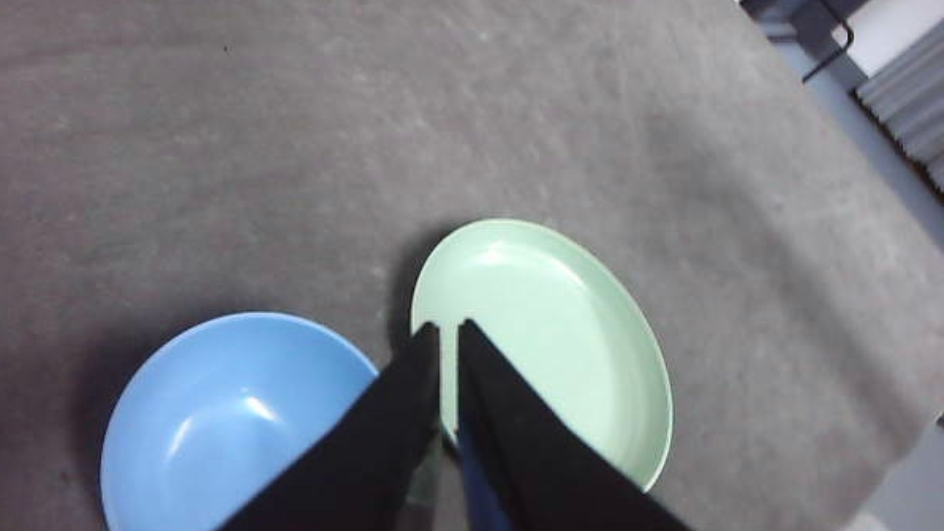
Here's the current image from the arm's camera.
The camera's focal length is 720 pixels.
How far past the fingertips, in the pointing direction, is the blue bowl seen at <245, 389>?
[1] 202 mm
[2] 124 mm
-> [1] 202 mm
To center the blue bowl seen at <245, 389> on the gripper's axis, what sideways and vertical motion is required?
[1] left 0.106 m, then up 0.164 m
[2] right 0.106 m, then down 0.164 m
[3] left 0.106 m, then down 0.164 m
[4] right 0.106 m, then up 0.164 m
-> [3] left 0.106 m, then down 0.164 m
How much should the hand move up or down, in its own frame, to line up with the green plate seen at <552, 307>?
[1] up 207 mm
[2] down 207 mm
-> [2] down 207 mm
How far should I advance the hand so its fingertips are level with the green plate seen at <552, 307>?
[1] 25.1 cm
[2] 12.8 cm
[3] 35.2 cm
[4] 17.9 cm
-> [3] 35.2 cm
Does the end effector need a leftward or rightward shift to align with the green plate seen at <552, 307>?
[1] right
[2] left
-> [1] right
